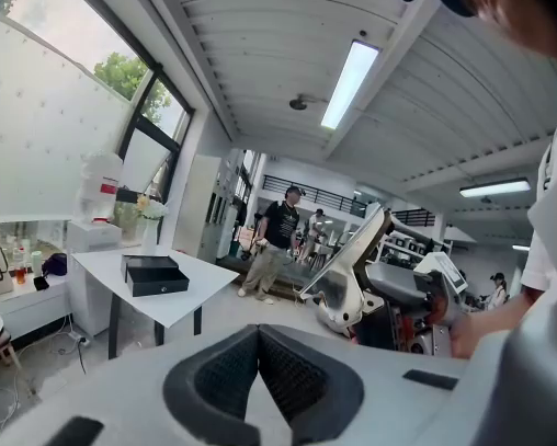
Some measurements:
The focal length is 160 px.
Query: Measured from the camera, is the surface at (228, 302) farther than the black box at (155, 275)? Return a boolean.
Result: True
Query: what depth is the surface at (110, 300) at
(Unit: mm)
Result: 554 mm
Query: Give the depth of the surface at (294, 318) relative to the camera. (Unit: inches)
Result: 82.6 in
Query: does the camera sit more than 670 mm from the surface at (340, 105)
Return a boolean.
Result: True
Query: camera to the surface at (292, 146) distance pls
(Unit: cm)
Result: 337.8 cm
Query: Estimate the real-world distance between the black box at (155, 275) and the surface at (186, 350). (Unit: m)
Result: 0.738 m
